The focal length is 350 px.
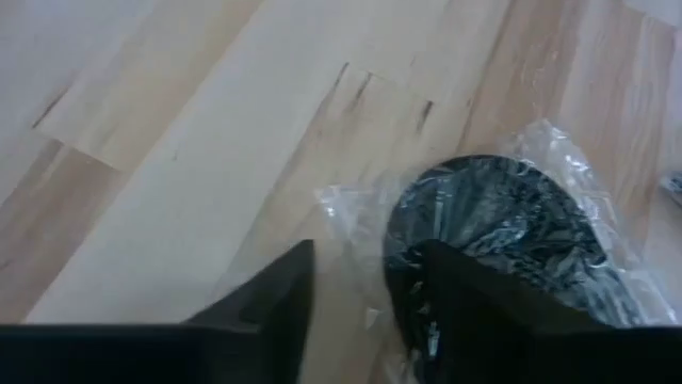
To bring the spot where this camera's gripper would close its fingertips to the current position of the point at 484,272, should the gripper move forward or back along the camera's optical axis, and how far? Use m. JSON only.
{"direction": "back", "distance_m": 0.029}

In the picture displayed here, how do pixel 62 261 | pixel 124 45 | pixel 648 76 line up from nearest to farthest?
pixel 62 261, pixel 124 45, pixel 648 76

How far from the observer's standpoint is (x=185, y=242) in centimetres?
10.7

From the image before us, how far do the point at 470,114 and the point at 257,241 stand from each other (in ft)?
0.304

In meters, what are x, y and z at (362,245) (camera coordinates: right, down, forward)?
(0.006, 0.016, 0.113)

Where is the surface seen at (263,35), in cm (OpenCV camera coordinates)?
(-3.1, -6.3, 13.5)

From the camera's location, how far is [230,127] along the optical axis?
0.398 ft

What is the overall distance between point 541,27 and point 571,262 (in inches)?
4.20

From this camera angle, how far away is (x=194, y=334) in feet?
0.112

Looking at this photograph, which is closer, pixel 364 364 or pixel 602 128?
pixel 364 364

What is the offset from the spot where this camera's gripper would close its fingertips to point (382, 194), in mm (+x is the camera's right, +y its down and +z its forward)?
(3, -19, 10)

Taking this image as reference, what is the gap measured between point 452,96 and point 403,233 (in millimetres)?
61

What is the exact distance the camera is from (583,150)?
0.440 feet

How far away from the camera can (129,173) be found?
0.112m

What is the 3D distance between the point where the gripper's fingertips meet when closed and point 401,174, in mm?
31

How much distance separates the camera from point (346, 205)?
11.7 cm

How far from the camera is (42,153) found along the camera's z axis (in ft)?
0.365

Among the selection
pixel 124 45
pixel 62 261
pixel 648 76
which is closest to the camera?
pixel 62 261

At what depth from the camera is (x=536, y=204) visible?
4.53 inches

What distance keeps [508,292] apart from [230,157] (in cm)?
9.3

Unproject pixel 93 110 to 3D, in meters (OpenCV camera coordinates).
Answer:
(-0.086, -0.029, 0.118)

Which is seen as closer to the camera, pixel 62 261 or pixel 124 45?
pixel 62 261

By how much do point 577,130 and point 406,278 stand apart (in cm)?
9.5

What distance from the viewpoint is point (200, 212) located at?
11.1cm

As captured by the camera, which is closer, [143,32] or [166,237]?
[166,237]

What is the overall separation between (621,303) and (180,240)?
141mm

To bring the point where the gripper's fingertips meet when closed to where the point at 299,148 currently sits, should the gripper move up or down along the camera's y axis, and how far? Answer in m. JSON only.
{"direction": "up", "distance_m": 0.036}
